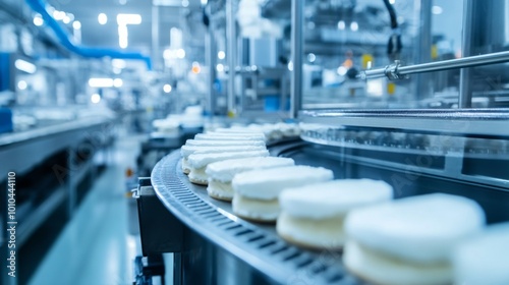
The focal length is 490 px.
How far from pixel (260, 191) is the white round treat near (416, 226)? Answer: roughly 122 mm
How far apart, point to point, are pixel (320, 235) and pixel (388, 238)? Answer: roughly 57 mm
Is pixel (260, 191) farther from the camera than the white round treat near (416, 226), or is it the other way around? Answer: pixel (260, 191)
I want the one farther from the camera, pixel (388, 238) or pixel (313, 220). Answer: pixel (313, 220)
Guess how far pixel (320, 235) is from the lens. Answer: roughly 297 mm
